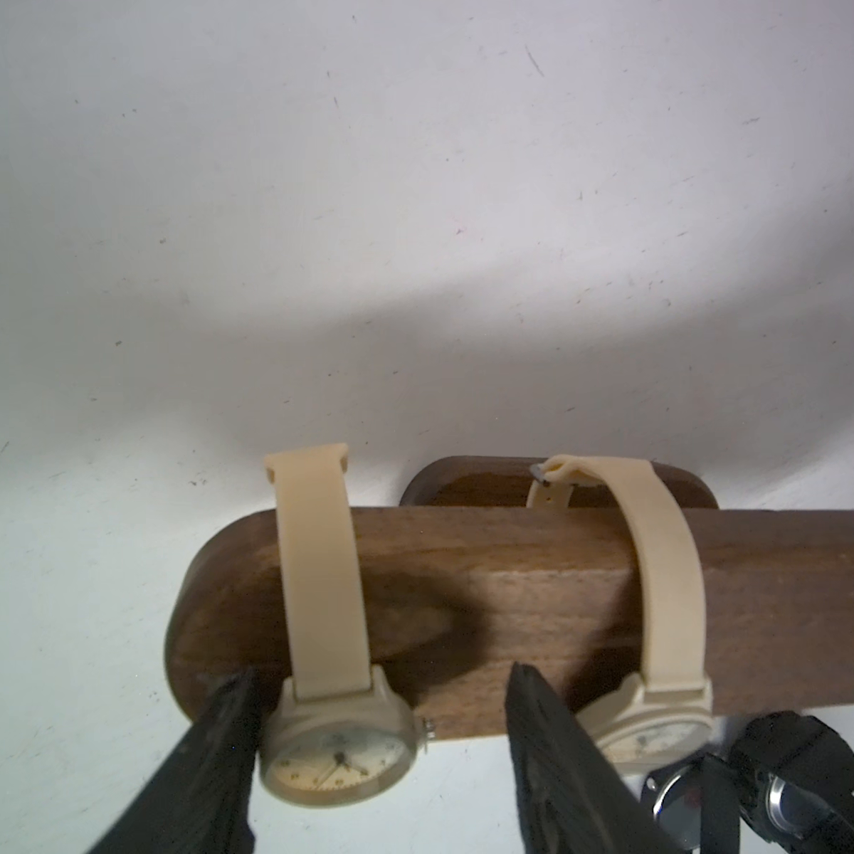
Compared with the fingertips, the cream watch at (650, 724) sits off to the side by 5.2 centimeters to the right.
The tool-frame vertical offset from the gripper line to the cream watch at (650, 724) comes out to 0.5 centimeters down.
